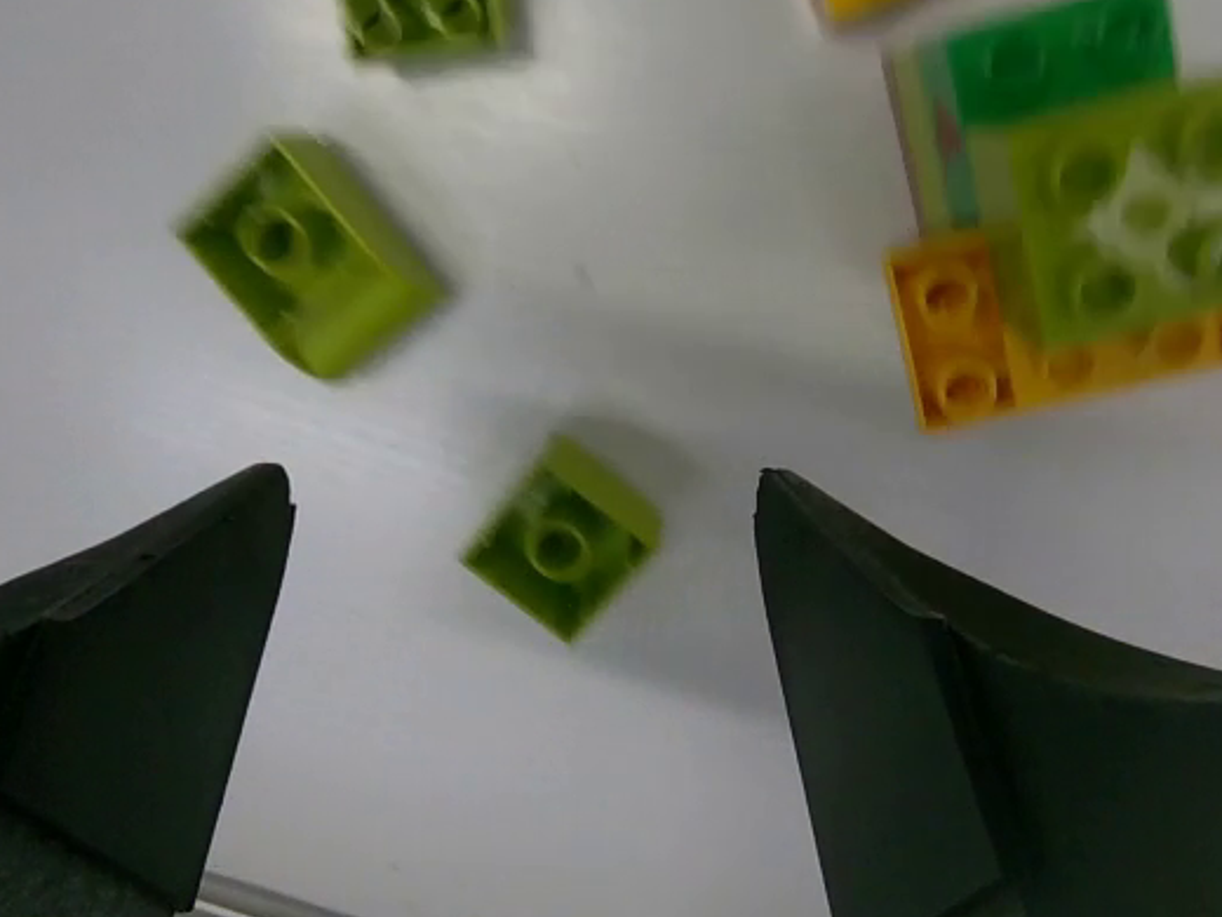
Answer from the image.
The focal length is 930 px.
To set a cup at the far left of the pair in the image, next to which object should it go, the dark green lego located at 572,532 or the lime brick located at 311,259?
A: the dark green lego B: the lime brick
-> B: the lime brick
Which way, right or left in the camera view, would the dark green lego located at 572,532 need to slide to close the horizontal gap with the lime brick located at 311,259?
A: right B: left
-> B: left
